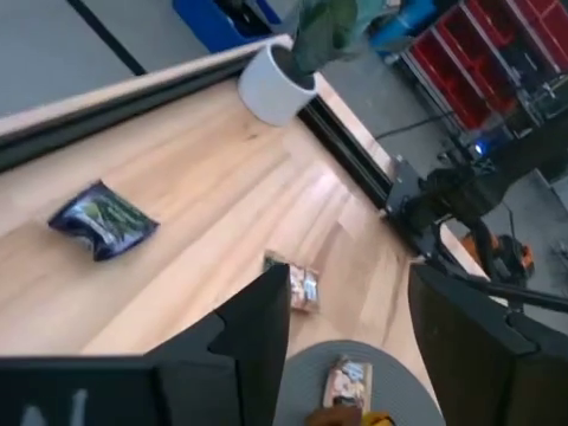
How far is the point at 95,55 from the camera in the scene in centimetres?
156.6

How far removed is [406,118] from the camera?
369.4 cm

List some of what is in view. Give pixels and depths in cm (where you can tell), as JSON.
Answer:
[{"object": "tan sachet", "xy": [295, 284]}, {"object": "dark blue sachet", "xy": [101, 221], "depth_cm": 31.8}]

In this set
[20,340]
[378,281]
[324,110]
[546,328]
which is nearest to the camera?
[546,328]

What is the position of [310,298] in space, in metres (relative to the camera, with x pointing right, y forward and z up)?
(0.030, 0.422, -0.095)

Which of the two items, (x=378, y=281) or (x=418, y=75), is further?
(x=418, y=75)

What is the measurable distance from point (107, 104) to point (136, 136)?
1.56 inches

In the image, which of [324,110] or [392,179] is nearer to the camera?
[324,110]

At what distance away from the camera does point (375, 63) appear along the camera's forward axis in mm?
3873

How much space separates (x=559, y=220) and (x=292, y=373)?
5736 mm

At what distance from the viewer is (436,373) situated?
8.4 centimetres

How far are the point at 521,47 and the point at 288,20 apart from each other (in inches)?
107.88

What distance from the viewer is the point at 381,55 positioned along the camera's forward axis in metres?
4.063

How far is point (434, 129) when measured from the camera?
4.067 m

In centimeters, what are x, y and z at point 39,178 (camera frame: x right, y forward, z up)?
(-19.0, 31.5, 2.7)

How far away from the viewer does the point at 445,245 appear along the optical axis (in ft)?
2.293

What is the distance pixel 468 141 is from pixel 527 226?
4.612 feet

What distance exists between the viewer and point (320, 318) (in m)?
0.433
